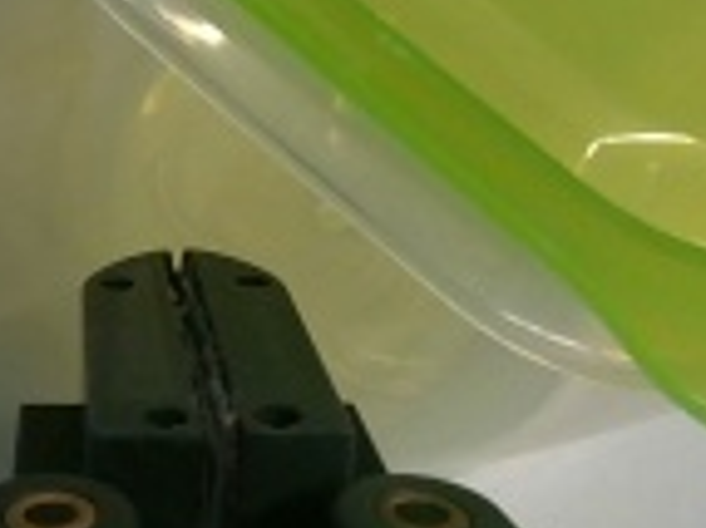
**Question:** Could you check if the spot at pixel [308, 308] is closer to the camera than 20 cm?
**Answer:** Yes

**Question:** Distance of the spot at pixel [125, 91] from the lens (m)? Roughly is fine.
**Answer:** 0.14 m

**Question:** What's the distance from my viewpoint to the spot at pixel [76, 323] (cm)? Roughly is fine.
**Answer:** 12 cm

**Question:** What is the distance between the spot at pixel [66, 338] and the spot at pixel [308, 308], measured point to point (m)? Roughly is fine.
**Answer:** 0.03 m

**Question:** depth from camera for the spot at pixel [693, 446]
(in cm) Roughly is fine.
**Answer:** 16 cm

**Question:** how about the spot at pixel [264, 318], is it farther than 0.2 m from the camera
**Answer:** No

